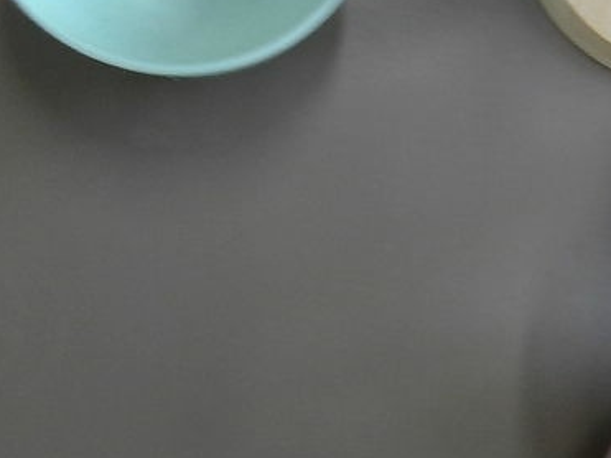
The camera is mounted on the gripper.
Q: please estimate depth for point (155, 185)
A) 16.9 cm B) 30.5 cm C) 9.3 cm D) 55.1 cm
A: B
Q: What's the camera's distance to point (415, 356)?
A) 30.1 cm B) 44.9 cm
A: A
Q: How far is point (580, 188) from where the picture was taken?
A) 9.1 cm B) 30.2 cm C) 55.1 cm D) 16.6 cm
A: B
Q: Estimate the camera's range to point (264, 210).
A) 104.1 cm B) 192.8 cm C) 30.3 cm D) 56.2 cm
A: C
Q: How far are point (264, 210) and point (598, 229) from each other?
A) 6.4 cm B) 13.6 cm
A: B
